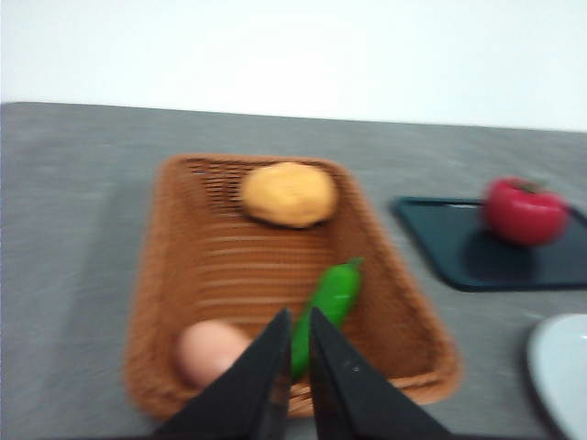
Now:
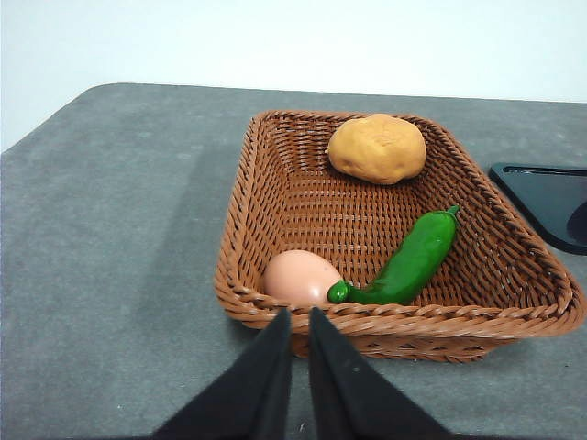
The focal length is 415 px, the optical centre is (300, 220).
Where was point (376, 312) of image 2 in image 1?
hidden
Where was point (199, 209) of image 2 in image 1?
[110, 261]
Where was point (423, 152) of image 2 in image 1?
[332, 198]
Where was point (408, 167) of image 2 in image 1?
[319, 212]
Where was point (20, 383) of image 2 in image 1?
out of view
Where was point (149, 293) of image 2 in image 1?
[57, 368]
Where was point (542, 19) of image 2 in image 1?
[440, 52]
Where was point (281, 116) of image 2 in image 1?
[192, 160]
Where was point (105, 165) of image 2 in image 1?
[3, 210]
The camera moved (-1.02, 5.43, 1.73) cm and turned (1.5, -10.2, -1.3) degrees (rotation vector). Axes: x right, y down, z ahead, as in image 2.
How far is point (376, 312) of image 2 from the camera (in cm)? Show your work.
Match in image 1: hidden, so can't triangulate
Estimated depth ~ 19.9 cm
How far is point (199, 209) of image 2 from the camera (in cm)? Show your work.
Match in image 1: (110, 261)
Lens distortion: small
Without the rotation = (110, 261) rotated by (-1.5, 10.2, 1.3) degrees = (192, 266)
Shift in y = 266 - 209 = 57 px
Pixels from centre = 266 - 220 = 46 px
Depth = (focal length * move down - pixels from centre * move ahead) / shift = (415 * 5.43 - 46 * 1.73) / 57 = (2253.45 - 79.58) / 57 = 2173.87 / 57 = 38.1 cm
